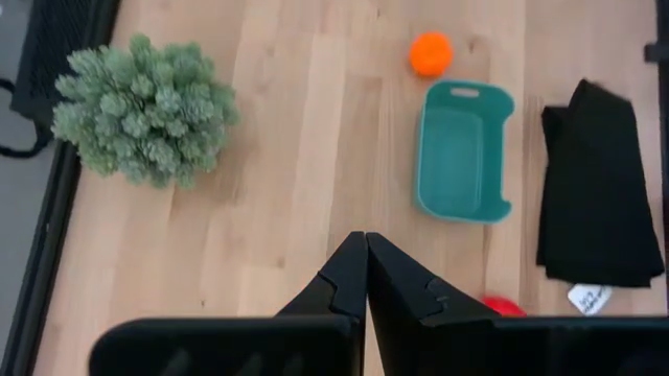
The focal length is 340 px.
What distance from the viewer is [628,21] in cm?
46.8

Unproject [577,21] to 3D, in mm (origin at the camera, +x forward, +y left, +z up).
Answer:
(464, -333, 236)

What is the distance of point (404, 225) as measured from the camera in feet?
1.34

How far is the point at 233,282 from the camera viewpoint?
39.0 centimetres

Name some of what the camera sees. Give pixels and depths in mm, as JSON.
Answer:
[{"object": "tupperware", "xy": [466, 151], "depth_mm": 426}]

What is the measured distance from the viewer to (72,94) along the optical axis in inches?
11.23

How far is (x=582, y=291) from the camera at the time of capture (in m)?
0.40

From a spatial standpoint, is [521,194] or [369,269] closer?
[369,269]

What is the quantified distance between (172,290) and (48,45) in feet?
1.13

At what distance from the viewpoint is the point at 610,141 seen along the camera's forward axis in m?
0.41

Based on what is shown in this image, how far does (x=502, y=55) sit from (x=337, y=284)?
484mm

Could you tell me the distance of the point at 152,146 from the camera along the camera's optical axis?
286mm

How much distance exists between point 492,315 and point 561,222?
42.6cm

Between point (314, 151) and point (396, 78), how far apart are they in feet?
0.48

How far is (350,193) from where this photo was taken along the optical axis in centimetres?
41.3

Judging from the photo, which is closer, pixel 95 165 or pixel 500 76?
pixel 95 165

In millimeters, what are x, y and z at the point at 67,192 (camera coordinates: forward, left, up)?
(387, 312, -2)

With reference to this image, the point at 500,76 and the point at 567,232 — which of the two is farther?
the point at 500,76
